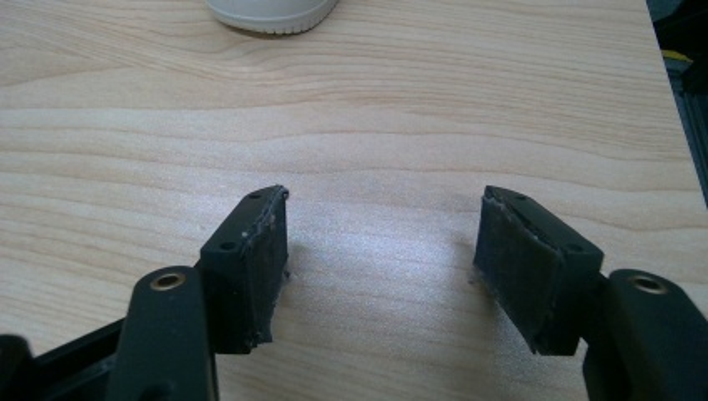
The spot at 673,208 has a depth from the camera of 0.119 m.
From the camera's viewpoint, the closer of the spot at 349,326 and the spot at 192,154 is the spot at 349,326.
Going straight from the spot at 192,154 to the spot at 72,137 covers 0.046 m.
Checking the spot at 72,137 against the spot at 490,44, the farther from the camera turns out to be the spot at 490,44.
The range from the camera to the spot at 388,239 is 0.112 m.
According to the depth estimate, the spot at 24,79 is 0.144 m from the camera.
